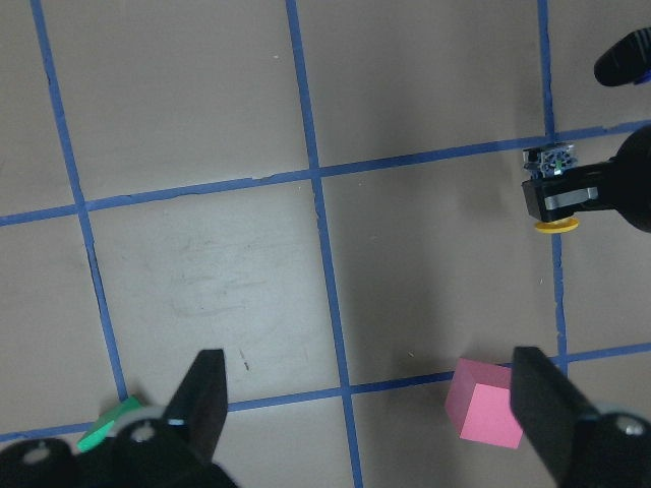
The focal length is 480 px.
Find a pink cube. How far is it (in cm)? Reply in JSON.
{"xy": [478, 407], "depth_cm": 46.1}
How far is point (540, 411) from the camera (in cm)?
12.3
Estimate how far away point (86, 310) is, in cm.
49.2
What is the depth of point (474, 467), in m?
0.535
